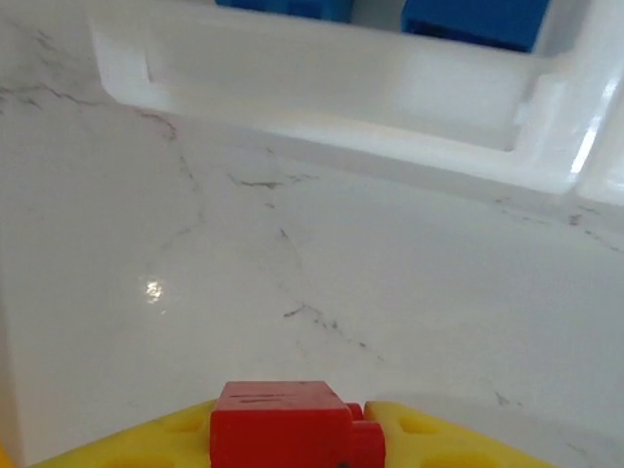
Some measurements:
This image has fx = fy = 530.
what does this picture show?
a yellow gripper holding a red toy brick above a white marbled surface, near a pale plastic container with blue pieces inside.
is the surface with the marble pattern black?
no, it's white with dark veins
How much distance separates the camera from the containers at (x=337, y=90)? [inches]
4.7 in.
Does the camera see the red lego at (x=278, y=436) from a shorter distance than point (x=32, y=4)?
Yes.
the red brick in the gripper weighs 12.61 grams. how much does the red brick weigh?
12.61 grams
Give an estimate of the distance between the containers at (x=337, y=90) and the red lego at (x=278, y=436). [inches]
3.1 in.
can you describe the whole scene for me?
a pair of yellow gripper fingers at the bottom holds a red toy brick over a white marble-patterned surface. along the top there's a whitish plastic container with blue pieces in it. a small bright reflection shows on the surface to the left.
